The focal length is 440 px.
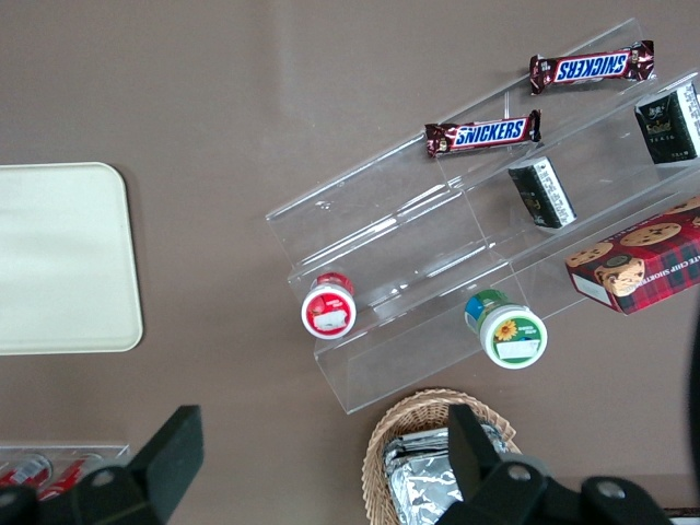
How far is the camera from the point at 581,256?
440 millimetres

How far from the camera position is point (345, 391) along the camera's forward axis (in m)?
0.508

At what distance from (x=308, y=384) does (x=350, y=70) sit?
1.383 ft

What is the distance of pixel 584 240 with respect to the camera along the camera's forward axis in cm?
55.8

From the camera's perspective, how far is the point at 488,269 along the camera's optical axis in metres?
0.524

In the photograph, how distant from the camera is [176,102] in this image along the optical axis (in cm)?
54.5

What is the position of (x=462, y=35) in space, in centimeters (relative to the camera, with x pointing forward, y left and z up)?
(52.9, -12.8, 27.2)

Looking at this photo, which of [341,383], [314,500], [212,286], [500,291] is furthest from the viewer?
[314,500]

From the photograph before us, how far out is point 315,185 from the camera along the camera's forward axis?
1.835 ft

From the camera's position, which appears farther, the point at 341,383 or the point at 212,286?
the point at 212,286

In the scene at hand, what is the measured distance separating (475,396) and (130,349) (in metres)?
0.485

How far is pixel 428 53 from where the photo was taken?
534mm

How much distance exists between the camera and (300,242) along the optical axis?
1.883 feet

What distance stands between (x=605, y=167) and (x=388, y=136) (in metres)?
0.279

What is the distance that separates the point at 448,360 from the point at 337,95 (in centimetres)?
35.4

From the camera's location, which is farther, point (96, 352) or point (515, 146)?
point (96, 352)

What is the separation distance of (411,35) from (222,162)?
282mm

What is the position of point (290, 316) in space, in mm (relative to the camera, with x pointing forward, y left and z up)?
(594, 91, -79)

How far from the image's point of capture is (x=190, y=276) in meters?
0.584

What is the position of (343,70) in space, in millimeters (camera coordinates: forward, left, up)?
(537, 16, 233)

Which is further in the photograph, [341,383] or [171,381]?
[171,381]

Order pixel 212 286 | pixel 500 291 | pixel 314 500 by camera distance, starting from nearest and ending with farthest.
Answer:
pixel 500 291, pixel 212 286, pixel 314 500

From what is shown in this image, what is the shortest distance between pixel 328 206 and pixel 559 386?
40.8 centimetres
